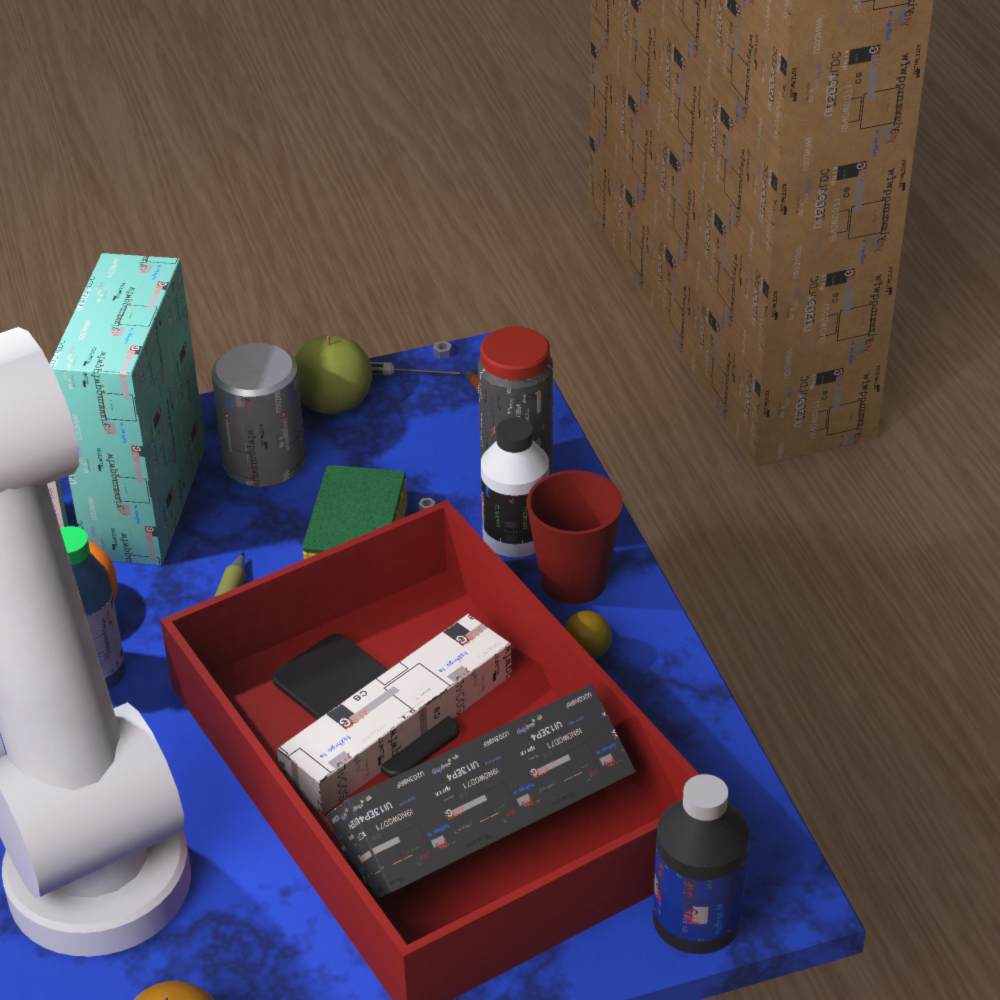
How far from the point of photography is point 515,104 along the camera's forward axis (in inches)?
152.13

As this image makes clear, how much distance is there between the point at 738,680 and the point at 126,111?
1.710 metres

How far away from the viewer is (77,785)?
1.486 m

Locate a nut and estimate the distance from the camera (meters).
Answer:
(442,349), 2.074 meters

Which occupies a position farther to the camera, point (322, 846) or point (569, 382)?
point (569, 382)

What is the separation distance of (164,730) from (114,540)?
8.09 inches

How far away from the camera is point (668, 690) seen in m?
1.737

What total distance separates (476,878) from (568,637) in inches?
7.98

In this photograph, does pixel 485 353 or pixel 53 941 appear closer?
pixel 53 941

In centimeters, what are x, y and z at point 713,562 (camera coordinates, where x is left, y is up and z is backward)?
(-29.1, -8.5, -296.7)

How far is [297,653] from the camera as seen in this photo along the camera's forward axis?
1770 mm

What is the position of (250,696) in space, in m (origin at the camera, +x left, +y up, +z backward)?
(0.199, -0.156, -1.735)

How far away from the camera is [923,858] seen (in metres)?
2.578

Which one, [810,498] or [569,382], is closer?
[810,498]

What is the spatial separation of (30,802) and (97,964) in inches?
5.76

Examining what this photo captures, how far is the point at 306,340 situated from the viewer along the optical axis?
3.355 m

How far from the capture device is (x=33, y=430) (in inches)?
54.11

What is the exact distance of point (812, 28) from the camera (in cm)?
265.8
